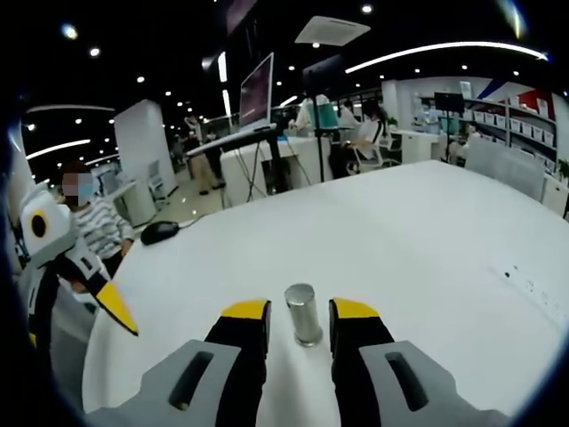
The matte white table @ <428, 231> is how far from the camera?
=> 24.8 centimetres
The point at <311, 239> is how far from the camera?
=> 28.4 centimetres
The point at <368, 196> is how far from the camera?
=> 40.1 centimetres
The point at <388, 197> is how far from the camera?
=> 38.0 centimetres
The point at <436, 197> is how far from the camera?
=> 35.0 centimetres
